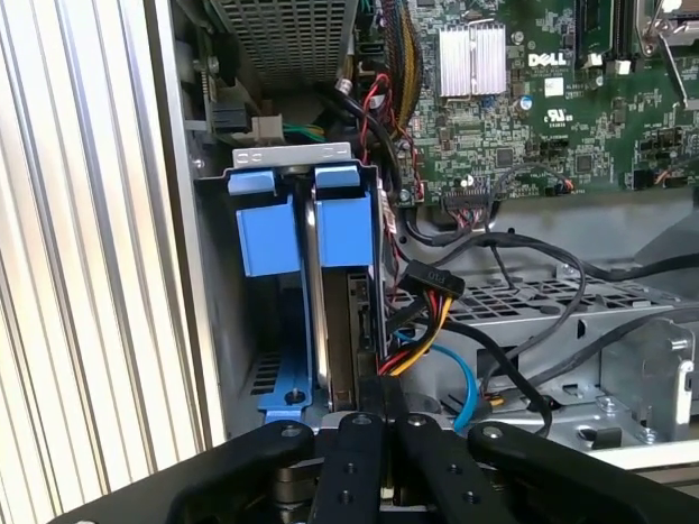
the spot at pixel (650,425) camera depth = 0.208 m
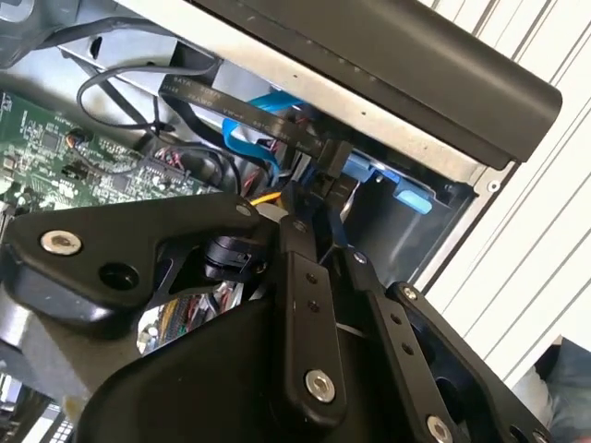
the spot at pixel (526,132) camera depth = 0.138 m
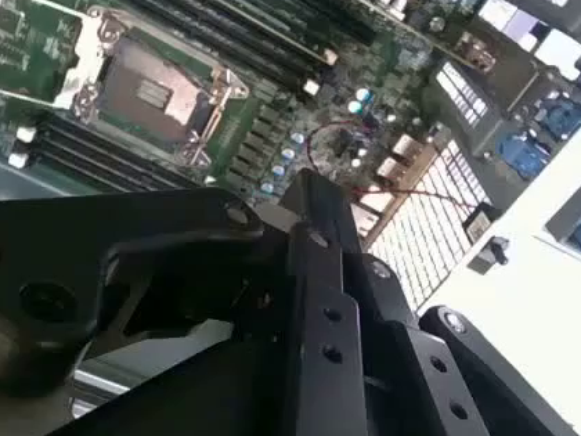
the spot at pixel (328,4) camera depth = 0.313 m
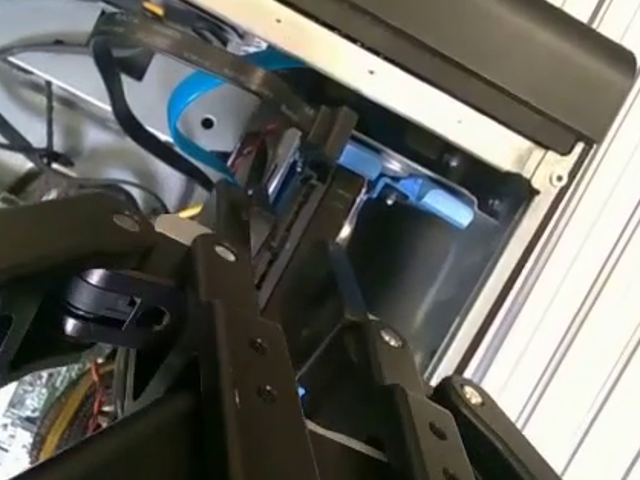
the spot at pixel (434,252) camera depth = 0.237 m
